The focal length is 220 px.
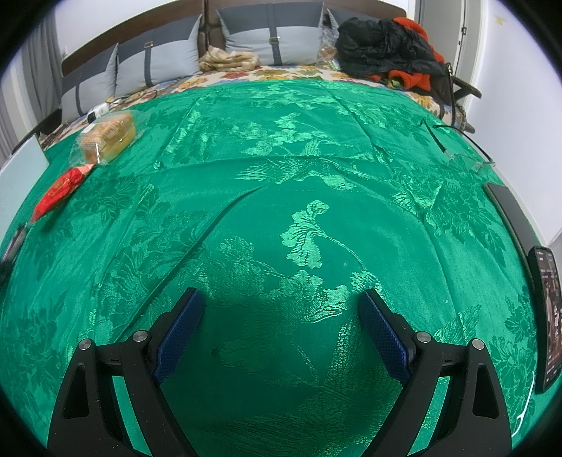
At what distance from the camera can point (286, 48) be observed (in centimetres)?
81.8

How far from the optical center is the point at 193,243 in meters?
0.138

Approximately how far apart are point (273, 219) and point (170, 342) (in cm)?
10.2

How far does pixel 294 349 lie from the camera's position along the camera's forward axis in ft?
0.326

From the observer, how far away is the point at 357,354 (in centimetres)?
9.5

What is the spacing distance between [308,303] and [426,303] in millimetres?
77

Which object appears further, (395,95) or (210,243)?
(395,95)

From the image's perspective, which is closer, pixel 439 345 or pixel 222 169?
pixel 439 345

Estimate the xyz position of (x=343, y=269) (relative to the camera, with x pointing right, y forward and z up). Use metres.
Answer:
(0.039, 0.126, -0.022)

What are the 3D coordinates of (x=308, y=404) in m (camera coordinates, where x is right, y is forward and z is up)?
(0.015, 0.081, -0.084)

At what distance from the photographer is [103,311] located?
0.105m

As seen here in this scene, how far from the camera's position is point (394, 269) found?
12.3cm

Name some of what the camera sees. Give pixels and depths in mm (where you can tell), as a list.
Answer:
- phone [548,316]
- cake [106,139]: 191 mm
- green cloth [316,175]: 178 mm

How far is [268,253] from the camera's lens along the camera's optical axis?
13.3 centimetres

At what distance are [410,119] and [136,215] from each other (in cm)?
40.8

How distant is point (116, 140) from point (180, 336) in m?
0.270

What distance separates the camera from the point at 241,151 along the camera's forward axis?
0.204 metres

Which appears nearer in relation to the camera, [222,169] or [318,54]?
[222,169]
